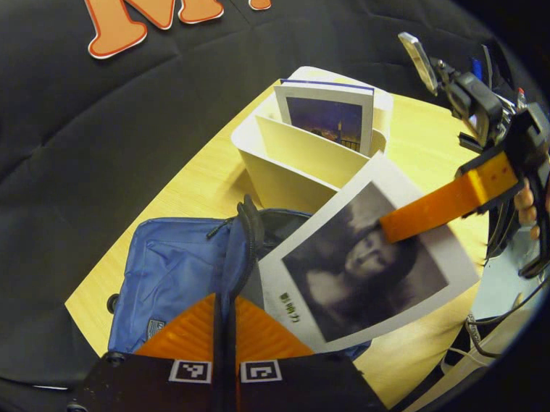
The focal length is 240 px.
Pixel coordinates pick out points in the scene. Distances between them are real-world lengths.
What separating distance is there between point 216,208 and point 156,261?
0.214 meters

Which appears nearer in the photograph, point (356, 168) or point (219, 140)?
point (356, 168)

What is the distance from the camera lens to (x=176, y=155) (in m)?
0.538

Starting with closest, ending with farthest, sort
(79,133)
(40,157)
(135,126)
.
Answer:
(40,157) → (79,133) → (135,126)

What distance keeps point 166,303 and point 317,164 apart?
0.370m

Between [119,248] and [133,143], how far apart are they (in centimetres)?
29.5

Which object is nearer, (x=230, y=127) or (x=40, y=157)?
(x=40, y=157)

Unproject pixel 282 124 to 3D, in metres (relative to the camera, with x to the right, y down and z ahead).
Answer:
(0.019, -0.158, 0.378)

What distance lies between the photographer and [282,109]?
1.269 feet

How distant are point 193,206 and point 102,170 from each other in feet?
0.762

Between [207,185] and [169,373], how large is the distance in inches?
20.91

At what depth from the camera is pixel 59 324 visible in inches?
12.81

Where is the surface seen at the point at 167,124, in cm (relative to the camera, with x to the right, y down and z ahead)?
(-23.7, -21.6, 45.6)

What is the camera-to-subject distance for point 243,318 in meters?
0.109

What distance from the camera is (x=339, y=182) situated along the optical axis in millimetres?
427

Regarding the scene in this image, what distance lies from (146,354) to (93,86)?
1.394 feet

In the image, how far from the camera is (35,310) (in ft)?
0.863

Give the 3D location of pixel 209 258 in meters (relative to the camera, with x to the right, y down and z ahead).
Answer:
(-0.100, 0.093, 0.342)

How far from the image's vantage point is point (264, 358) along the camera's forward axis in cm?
7.5

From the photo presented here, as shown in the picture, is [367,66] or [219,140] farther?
[367,66]

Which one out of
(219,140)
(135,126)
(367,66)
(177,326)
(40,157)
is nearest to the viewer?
(177,326)

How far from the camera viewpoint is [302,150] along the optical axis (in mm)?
410

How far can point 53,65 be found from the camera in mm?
159
